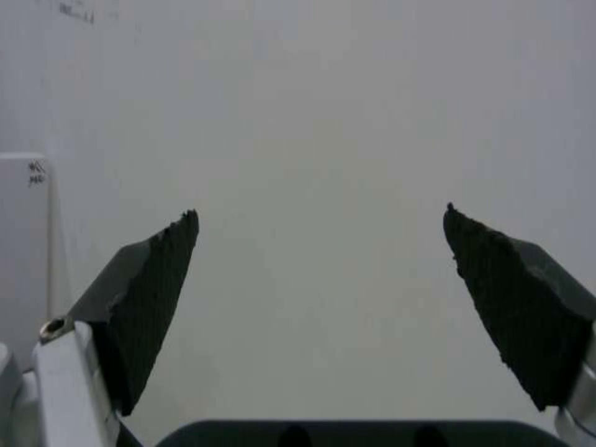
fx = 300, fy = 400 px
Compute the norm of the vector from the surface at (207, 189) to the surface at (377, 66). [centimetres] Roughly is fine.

About 30 centimetres.

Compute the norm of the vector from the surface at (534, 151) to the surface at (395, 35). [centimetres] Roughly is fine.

About 17 centimetres.

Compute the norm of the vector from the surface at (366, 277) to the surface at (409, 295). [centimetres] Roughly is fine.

About 5 centimetres.

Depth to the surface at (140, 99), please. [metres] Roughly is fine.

About 0.54 metres.

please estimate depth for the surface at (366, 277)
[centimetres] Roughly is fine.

About 40 centimetres.

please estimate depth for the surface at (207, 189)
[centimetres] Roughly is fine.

About 50 centimetres.

